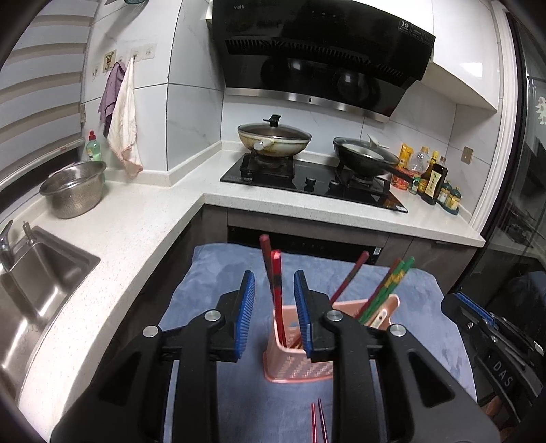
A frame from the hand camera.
The spot at (96, 221) is at a depth of forty-four centimetres.
The distance between the lens and the spot at (411, 261) is twenty-two centimetres.
The distance of the spot at (434, 290) from the spot at (222, 54) is about one hundred twenty-four centimetres.
Seen from the camera, the spot at (425, 187) lies at a depth of ninety-five centimetres.
The range from the camera to the spot at (434, 290) is forty-six centimetres.
From the spot at (288, 54) to the spot at (443, 214) it is one hundred nine centimetres.
Between the spot at (96, 221) and the spot at (425, 187), the distance is one hundred forty-seven centimetres.
The distance from the camera to the spot at (222, 54) is seventy-three centimetres.
